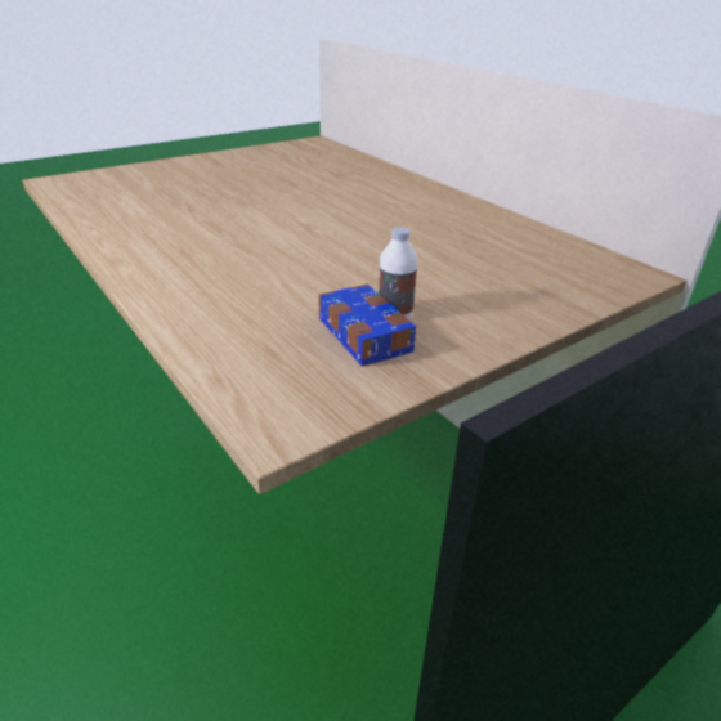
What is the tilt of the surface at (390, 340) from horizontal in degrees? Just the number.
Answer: 89
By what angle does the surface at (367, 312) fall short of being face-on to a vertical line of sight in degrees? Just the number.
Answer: 0
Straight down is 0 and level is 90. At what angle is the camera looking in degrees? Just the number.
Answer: 56
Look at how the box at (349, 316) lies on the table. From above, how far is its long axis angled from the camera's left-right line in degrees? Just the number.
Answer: 63
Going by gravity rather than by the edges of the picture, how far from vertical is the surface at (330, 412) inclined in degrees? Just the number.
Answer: 90
